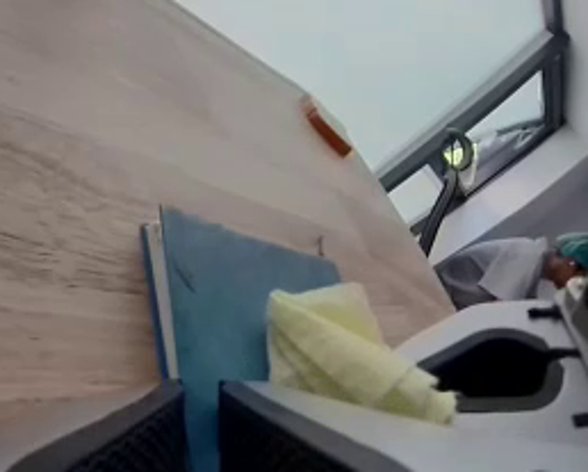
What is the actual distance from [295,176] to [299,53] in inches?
34.12

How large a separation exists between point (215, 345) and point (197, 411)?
1.06 inches

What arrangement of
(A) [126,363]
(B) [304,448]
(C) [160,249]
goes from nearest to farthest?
(B) [304,448] → (A) [126,363] → (C) [160,249]

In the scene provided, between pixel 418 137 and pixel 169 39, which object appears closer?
pixel 169 39

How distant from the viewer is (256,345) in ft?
0.48

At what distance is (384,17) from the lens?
3.417 ft

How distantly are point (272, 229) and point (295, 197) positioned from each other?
73mm

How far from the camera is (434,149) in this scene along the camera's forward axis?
1.64 m

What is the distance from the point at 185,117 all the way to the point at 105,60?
0.07 metres

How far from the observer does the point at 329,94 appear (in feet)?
4.01

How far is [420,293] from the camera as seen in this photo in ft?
1.49

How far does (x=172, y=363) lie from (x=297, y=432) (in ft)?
0.18

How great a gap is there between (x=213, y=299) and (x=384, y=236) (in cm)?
36.6

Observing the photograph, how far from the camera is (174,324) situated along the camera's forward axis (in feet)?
0.38

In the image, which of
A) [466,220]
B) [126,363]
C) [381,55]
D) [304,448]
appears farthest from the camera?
[466,220]

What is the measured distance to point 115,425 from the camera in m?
0.07

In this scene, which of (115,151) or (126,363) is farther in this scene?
(115,151)

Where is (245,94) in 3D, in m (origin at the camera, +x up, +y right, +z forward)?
(0.164, -0.052, 0.377)

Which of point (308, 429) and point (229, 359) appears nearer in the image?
point (308, 429)

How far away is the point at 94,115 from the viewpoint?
6.31 inches

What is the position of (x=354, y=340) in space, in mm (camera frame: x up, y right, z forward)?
(-39, 23, 131)

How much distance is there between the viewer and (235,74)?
403 mm

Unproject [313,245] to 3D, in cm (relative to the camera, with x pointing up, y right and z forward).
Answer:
(-0.7, 1.6, 27.8)
